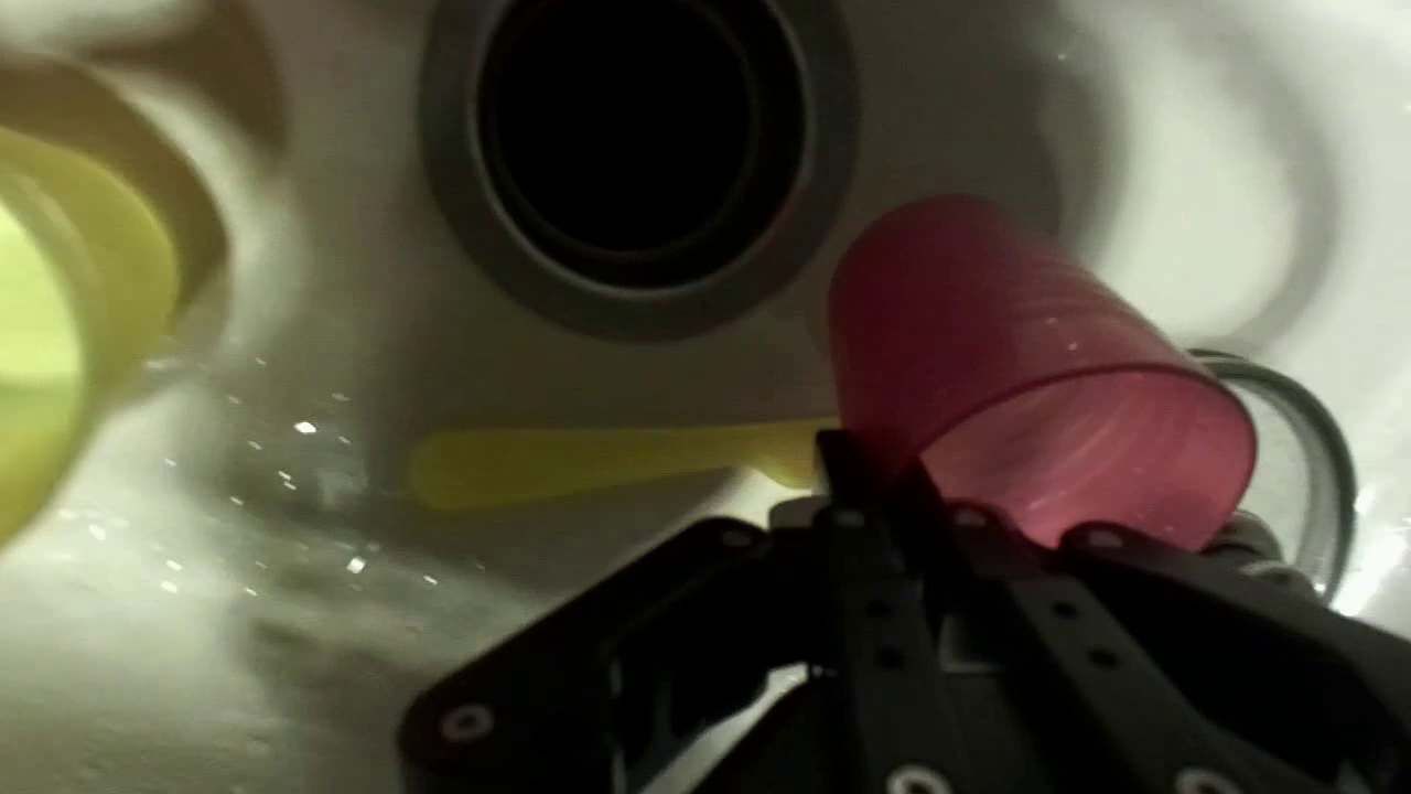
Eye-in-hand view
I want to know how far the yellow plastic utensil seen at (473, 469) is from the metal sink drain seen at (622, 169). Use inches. 3.5 in
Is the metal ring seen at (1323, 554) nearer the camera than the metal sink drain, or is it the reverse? the metal sink drain
